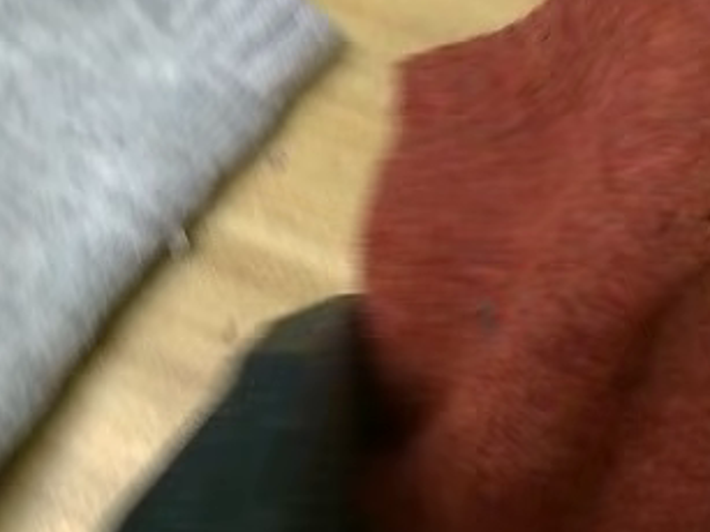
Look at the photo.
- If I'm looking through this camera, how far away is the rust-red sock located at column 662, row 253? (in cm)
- 8.3 cm
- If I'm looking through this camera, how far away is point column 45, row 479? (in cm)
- 11.1 cm
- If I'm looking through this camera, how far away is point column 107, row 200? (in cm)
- 12.0 cm
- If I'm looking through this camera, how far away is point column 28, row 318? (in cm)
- 11.0 cm
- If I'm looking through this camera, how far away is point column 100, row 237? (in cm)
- 11.7 cm
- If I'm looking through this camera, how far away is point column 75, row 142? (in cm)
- 12.3 cm
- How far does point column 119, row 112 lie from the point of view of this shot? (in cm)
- 12.5 cm
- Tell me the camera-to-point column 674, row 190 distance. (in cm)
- 8.2 cm
